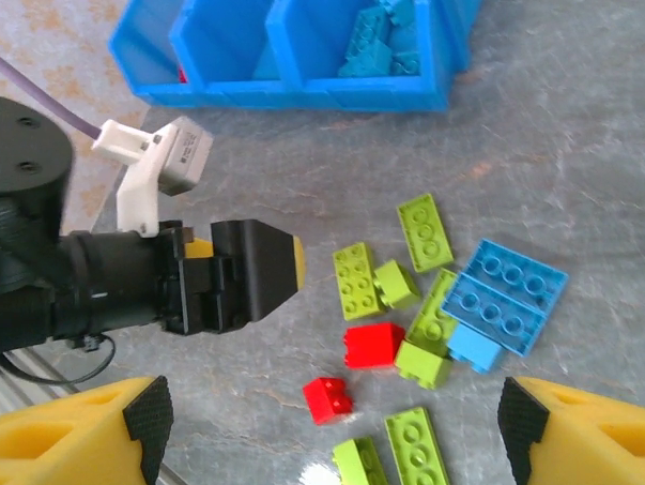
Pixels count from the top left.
(1) Is the spot at pixel <505, 373> nearer than 66 centimeters to the camera or not? Return a boolean.
Solution: True
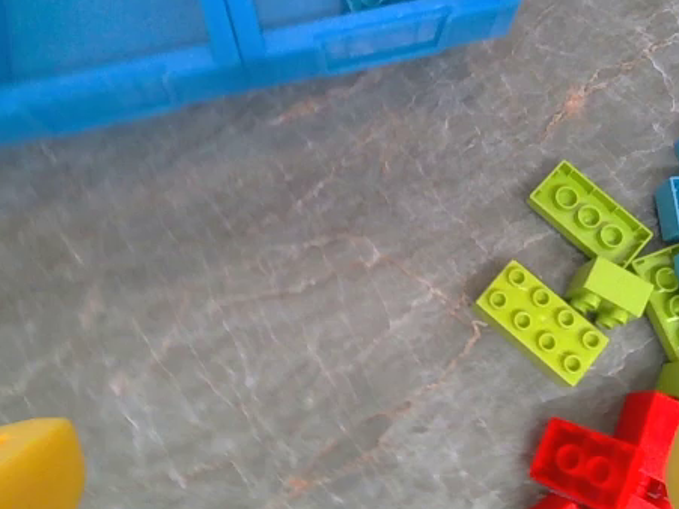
(2) Is the spot at pixel <440, 47> nearer than 50 centimeters to the camera or not? Return a boolean.
Solution: True
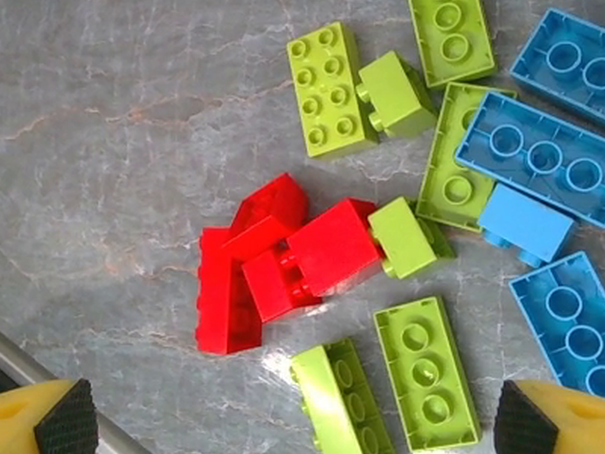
(3) Is the spot at pixel <570, 407> nearer than 3 centimeters to the camera or not? Return a boolean.
Solution: False
